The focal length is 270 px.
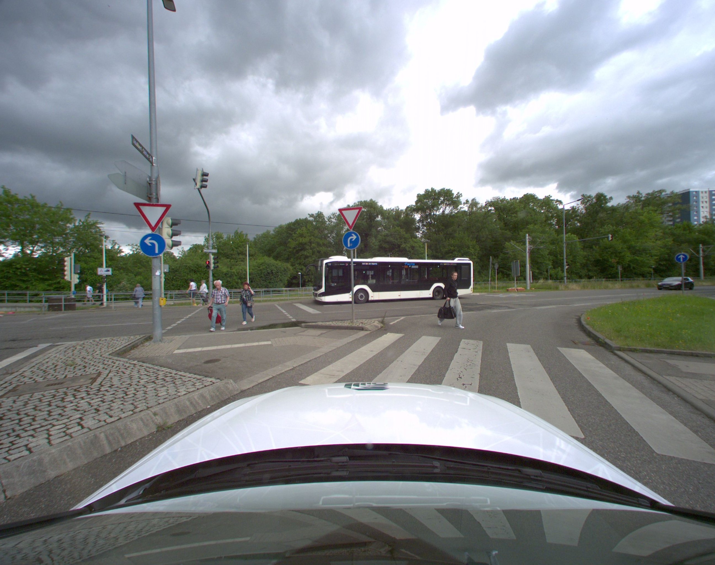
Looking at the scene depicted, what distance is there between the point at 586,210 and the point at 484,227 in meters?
39.7

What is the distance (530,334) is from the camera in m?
7.29

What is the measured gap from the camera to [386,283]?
1849cm

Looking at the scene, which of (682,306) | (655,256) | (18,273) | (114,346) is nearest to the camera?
(114,346)

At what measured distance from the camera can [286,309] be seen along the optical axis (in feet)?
45.9

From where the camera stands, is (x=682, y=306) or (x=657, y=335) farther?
(x=682, y=306)

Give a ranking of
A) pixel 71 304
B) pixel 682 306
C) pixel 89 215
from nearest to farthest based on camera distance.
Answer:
pixel 682 306, pixel 71 304, pixel 89 215

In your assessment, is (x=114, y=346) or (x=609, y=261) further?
(x=609, y=261)

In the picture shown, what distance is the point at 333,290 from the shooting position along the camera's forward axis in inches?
652

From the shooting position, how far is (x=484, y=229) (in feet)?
221

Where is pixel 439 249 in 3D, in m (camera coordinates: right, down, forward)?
(19.18, -7.69, 66.71)

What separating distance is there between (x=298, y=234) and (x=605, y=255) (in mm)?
69642

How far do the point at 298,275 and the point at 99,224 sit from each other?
3128 centimetres

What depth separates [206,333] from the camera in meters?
8.07

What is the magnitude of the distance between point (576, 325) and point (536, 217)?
67.6 m

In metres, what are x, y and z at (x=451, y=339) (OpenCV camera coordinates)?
(2.24, 1.45, 6.70)

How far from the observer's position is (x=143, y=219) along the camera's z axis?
667 cm

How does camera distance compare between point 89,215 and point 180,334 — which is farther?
point 89,215

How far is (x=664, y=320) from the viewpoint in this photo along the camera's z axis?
7.37 m

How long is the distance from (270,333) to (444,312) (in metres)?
5.24

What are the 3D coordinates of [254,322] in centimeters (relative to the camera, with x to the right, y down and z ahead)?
(-409, 156, 1012)

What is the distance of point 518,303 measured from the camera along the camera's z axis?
1566cm

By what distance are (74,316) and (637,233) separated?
91267 mm
